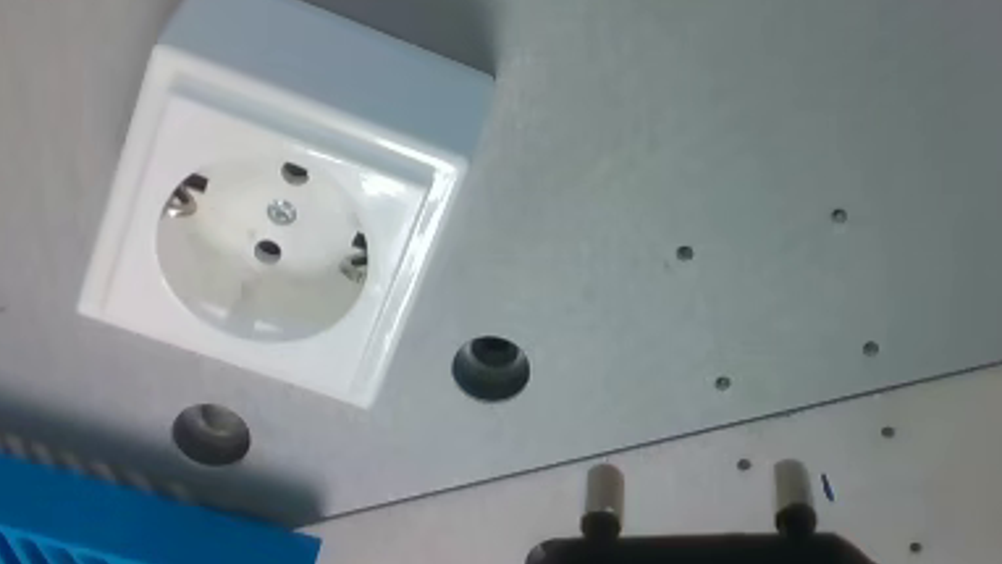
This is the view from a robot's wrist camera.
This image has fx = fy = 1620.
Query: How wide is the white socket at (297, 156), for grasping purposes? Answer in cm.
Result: 5.8 cm
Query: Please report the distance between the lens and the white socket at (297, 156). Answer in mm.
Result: 297 mm
